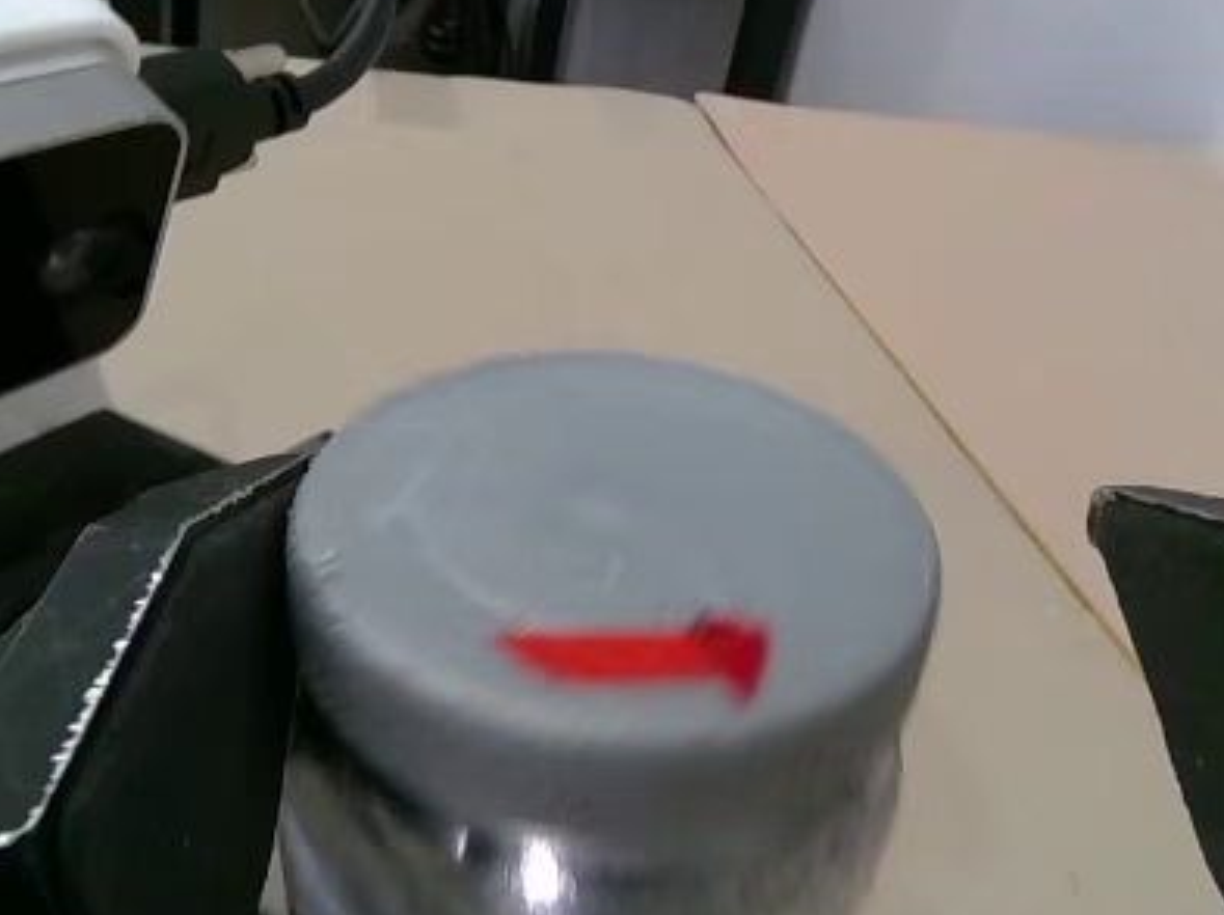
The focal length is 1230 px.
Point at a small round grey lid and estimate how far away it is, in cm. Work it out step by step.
Location: (537, 539)
Endpoints: (290, 553), (926, 642)
Size in the image = sqrt((926 - 290)^2 + (642 - 553)^2) = 642 px
Physical size: about 4.3 cm
Distance = focal length * physical size / size in the image = 1230 * 4.3 / 642 = 8.2 cm
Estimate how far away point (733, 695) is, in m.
0.08
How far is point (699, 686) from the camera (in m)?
0.08
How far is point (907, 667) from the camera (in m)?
0.08
